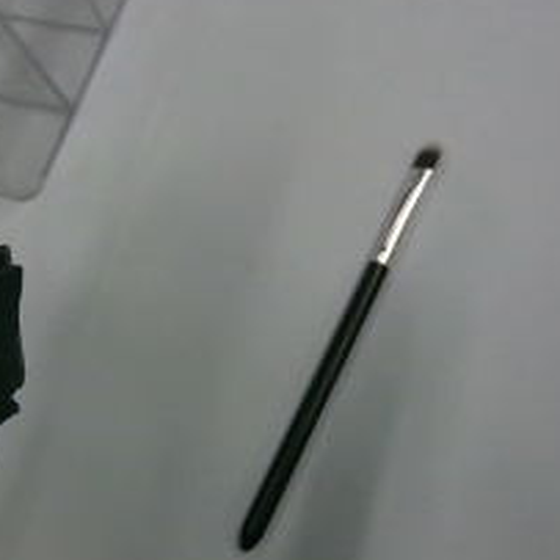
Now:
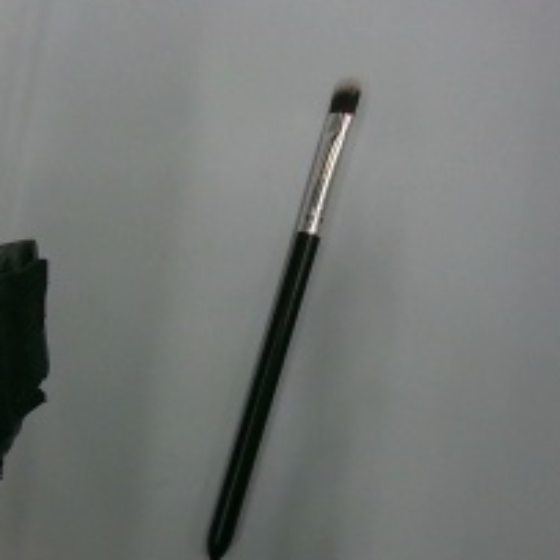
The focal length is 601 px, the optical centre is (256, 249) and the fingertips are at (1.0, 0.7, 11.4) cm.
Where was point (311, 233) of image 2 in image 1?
[382, 264]
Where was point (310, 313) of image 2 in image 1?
[371, 333]
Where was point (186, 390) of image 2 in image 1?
[246, 386]
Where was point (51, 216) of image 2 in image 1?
[159, 220]
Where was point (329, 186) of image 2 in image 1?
[404, 226]
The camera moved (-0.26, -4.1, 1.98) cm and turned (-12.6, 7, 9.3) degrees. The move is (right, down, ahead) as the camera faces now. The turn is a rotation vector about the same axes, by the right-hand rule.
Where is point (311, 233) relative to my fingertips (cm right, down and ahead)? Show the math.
Same point in image 1: (382, 264)
Lens distortion: small
With the camera's turn undone = (382, 264) rotated by (12.6, -7, -9.3) degrees = (299, 117)
Disparity in y = 117 - 233 = -116 px
Pixels from centre = 117 - 249 = -132 px
Depth = (focal length × move down - pixels from centre × move ahead) / disparity = (601 × (-4.1) - (-132) × 1.98) / (-116) = (-2464.1 - (-261.36)) / (-116) = -2202.74 / (-116) = 19.0 cm
Right of the camera = (x - centre x) × depth / focal length = (311 - 256) × 19.0 / 601 = 1.7 cm
Down from the camera = (y - centre y) × depth / focal length = (233 - 249) × 19.0 / 601 = -0.5 cm
Offset = (right, down, depth) - fingertips = (1.7, -0.5, 19.0) - (1.0, 0.7, 11.4) = (0.7, -1.2, 7.6) cm
If I closed now, would that point be between the fingertips? no
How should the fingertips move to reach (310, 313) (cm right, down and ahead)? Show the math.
Same point in image 1: (371, 333)
Lens distortion: small
With the camera's turn undone = (371, 333) rotated by (12.6, -7, -9.3) degrees = (297, 187)
Disparity in y = 187 - 313 = -126 px
Pixels from centre = 187 - 249 = -62 px
Depth = (focal length × move down - pixels from centre × move ahead) / disparity = (601 × (-4.1) - (-62) × 1.98) / (-126) = (-2464.1 - (-122.76)) / (-126) = -2341.34 / (-126) = 18.6 cm
Right of the camera = (x - centre x) × depth / focal length = (310 - 256) × 18.6 / 601 = 1.7 cm
Down from the camera = (y - centre y) × depth / focal length = (313 - 249) × 18.6 / 601 = 2.0 cm
Offset = (right, down, depth) - fingertips = (1.7, 2.0, 18.6) - (1.0, 0.7, 11.4) = (0.7, 1.3, 7.2) cm
If I closed now, would that point be between the fingertips? no
